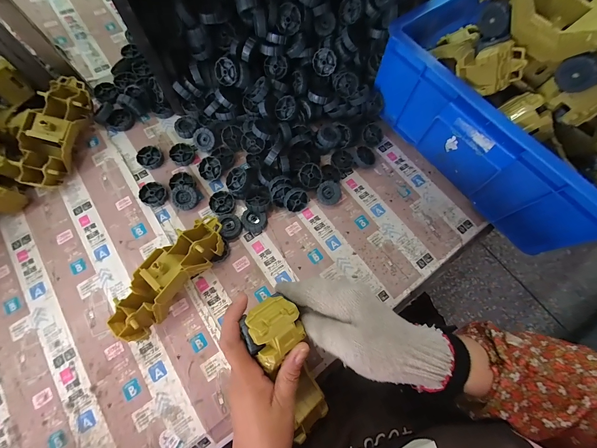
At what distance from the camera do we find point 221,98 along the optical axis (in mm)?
416

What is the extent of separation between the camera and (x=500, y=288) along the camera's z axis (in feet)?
3.341

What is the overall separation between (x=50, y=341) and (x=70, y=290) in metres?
0.067

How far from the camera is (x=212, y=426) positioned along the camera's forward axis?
318mm

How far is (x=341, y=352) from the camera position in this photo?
232 millimetres

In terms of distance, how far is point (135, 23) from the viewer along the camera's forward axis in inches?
12.55

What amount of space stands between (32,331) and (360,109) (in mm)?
595

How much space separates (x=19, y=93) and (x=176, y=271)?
0.400 metres

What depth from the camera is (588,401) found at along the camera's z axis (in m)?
0.222

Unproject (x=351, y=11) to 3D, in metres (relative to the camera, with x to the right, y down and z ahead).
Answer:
(0.087, -0.346, 0.419)

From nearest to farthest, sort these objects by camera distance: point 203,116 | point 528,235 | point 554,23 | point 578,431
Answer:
point 578,431, point 554,23, point 528,235, point 203,116

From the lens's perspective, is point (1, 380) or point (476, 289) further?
point (476, 289)

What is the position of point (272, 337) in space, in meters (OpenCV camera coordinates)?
(-0.025, 0.109, 0.247)

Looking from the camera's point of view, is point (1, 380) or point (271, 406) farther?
point (1, 380)

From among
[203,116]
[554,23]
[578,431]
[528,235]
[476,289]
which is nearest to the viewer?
[578,431]

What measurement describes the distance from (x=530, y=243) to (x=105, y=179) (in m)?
0.665

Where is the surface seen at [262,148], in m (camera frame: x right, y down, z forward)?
(-0.060, -0.126, 0.428)

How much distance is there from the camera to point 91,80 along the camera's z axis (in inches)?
18.80

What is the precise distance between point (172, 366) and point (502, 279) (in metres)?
1.196

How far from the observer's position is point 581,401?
22.5 cm

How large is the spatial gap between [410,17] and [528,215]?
1.085 ft

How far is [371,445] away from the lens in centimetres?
28.5

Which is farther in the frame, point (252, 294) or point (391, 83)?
point (391, 83)
